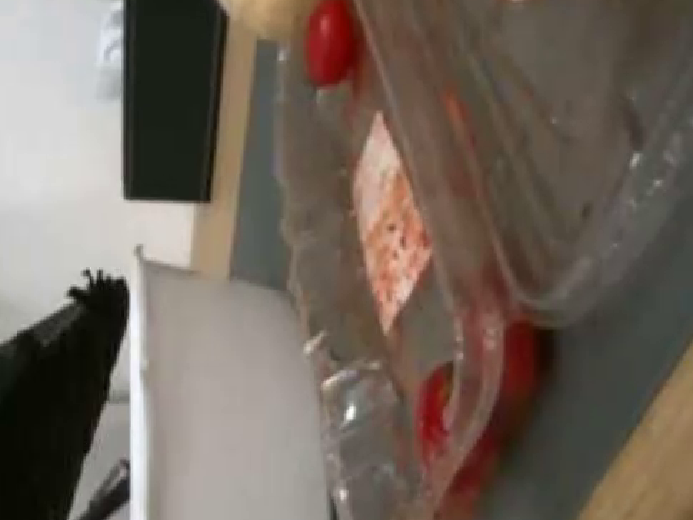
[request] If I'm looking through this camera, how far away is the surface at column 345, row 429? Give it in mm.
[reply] roughly 244 mm
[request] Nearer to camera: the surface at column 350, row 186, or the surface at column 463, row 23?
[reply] the surface at column 463, row 23
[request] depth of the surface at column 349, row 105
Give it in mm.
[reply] roughly 323 mm
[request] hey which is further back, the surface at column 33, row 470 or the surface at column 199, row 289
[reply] the surface at column 199, row 289
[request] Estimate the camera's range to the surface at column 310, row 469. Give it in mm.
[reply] roughly 347 mm
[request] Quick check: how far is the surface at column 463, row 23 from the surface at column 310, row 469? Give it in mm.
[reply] roughly 192 mm
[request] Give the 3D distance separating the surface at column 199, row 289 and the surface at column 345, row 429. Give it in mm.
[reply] roughly 155 mm
